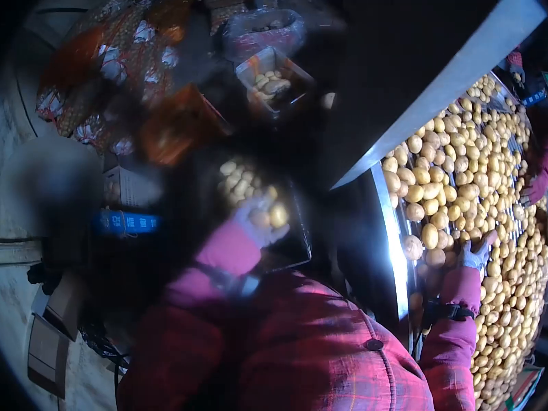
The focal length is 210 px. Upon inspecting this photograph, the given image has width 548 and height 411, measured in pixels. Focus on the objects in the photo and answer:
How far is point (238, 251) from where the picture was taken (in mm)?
368

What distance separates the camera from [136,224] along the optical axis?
588 mm

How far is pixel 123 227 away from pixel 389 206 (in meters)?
0.702

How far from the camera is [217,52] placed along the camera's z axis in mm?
1319

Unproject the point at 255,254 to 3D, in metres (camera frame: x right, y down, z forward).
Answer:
(-0.036, 0.092, 0.390)

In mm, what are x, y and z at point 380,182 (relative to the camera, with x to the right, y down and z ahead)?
(207, -45, 372)

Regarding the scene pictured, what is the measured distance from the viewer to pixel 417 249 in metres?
0.356

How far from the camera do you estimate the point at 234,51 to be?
1136 mm

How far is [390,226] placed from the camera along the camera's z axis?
1.181 ft

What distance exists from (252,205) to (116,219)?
0.427m

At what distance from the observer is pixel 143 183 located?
4.033 ft

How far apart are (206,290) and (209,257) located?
56mm

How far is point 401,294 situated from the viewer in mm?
340

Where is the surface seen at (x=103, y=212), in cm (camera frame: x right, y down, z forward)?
(-47.9, 2.1, 44.6)

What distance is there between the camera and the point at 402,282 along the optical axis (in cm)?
34.1
